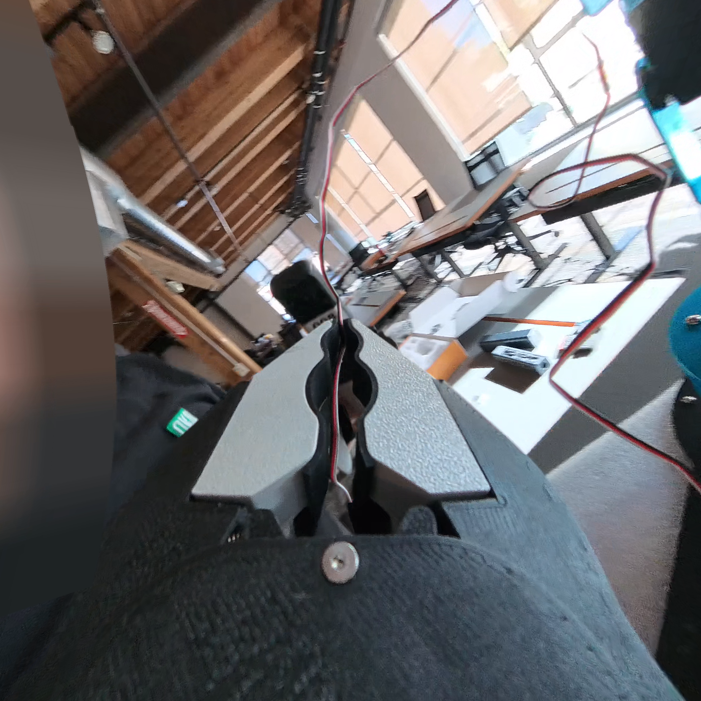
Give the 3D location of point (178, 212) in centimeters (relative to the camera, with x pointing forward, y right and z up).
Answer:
(454.9, -258.6, 205.9)

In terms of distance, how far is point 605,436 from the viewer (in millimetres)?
239

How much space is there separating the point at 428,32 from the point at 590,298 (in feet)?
14.474

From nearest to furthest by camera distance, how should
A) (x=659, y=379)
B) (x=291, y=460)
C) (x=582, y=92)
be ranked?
(x=291, y=460) < (x=659, y=379) < (x=582, y=92)

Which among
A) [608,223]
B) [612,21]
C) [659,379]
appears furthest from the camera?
[612,21]

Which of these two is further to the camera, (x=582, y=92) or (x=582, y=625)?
(x=582, y=92)

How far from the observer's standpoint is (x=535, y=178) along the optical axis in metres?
3.157

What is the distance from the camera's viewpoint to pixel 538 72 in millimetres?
3204

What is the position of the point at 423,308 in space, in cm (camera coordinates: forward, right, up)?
(139.0, 32.5, 18.5)

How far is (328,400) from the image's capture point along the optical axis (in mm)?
192

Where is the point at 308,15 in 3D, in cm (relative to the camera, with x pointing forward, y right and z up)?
(354.8, -49.6, 389.6)

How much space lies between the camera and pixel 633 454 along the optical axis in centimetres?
21.7

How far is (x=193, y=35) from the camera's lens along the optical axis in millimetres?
2462

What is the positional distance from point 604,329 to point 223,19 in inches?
141.48

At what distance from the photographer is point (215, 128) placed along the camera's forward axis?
3.520 m

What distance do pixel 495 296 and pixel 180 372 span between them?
1.034 meters

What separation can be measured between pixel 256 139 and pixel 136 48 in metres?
2.391

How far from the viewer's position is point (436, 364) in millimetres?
1063

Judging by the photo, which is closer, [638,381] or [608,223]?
[638,381]

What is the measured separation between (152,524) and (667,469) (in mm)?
279

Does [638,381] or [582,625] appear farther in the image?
[638,381]

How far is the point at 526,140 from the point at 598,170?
10.031ft

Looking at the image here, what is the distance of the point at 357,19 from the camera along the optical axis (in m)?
3.846
